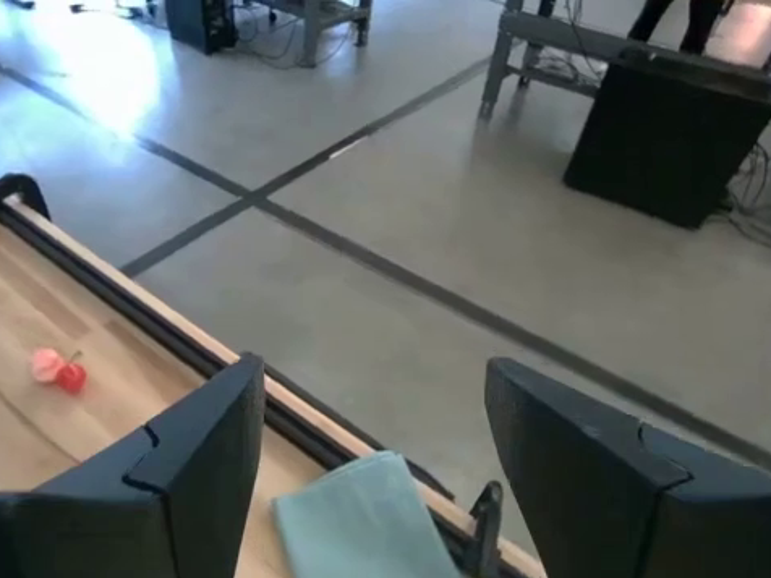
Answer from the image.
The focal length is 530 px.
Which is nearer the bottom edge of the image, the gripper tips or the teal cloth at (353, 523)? the teal cloth at (353, 523)
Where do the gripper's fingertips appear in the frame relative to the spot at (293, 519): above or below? above
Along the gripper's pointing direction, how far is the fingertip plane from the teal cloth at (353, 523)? roughly 22.6 centimeters
